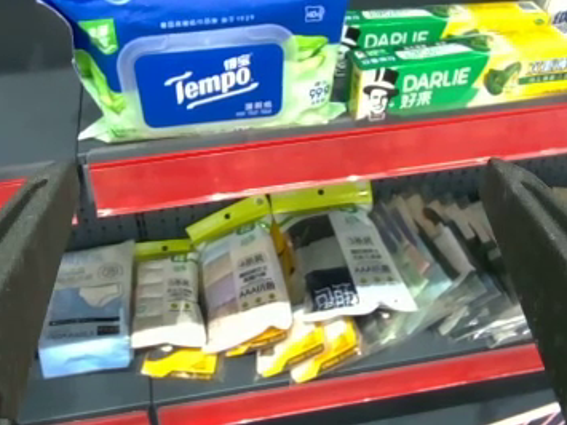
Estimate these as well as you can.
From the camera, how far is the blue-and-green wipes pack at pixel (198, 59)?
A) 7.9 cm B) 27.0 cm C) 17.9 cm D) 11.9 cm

B

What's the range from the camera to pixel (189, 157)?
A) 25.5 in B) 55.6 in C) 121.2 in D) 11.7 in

D

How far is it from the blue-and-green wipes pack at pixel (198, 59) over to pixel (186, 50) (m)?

0.008 m

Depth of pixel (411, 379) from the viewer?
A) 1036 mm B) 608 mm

B

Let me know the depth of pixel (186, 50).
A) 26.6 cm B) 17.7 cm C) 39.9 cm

A

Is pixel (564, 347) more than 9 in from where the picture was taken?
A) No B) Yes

A

